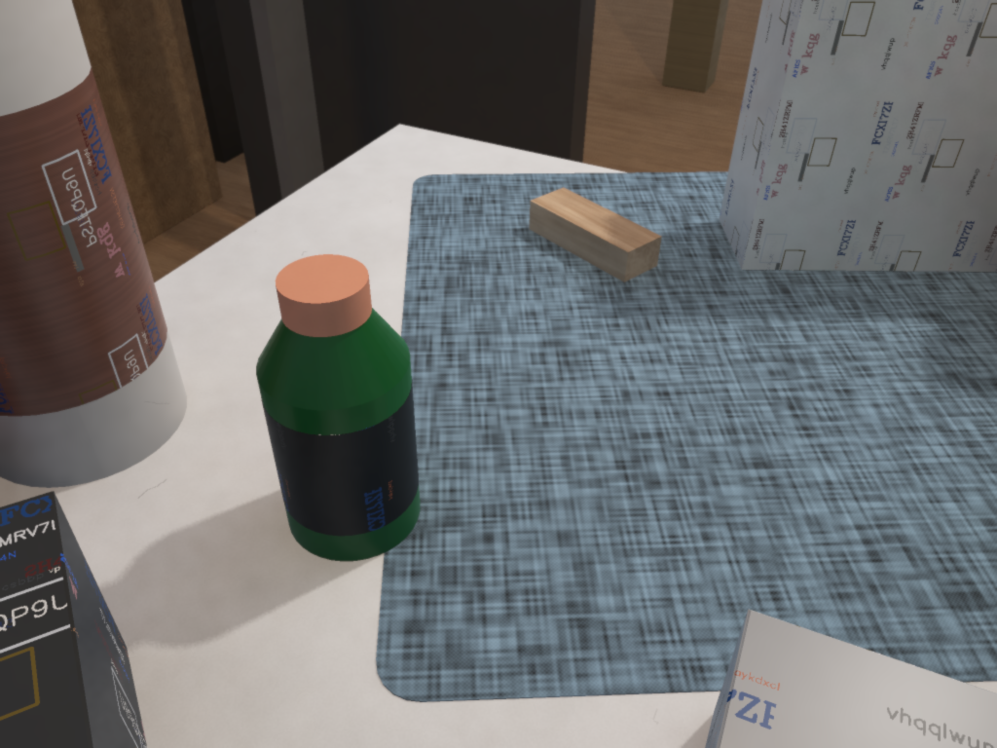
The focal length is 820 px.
> Is the block seen at (595, 234) located more distant from the camera compared to the bottle seen at (340, 413)?
[A] No [B] Yes
B
> In three-dimensional space, how far apart are pixel (803, 417) and the bottle seen at (340, 413)?
[A] 8.9 inches [B] 5.0 inches [C] 16.1 inches
A
> Give me the depth of pixel (393, 664).
[A] 5.9 inches [B] 11.1 inches
B
> How far is it from the block seen at (595, 234) over to pixel (188, 384)?
[A] 2.6 inches [B] 4.0 inches [C] 6.1 inches [D] 9.4 inches
D
> Which is closest to the camera between pixel (317, 443) and pixel (493, 228)?
[A] pixel (493, 228) [B] pixel (317, 443)
B
> How far off is pixel (264, 290) from whoever took this picture?
[A] 18.3 inches [B] 31.7 inches
A
> Is pixel (884, 56) less than 9 inches out from the lens?
[A] Yes [B] No
B
